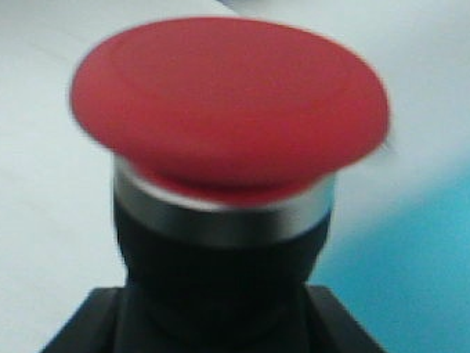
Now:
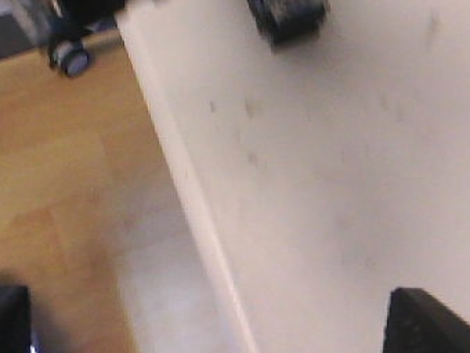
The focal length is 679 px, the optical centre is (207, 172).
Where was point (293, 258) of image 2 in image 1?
out of view
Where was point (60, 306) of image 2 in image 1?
out of view
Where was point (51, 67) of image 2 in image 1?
out of view
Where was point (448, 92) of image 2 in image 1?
hidden
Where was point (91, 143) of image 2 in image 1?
out of view
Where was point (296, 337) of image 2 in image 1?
out of view
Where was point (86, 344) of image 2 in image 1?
out of view
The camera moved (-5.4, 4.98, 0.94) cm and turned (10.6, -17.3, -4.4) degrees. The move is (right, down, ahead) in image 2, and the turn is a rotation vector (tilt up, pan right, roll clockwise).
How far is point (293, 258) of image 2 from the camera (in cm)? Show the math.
Match in image 1: out of view, so can't triangulate
Depth ≈ 35.2 cm
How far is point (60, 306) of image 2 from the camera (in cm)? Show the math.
Match in image 1: out of view, so can't triangulate
Depth ≈ 103.4 cm
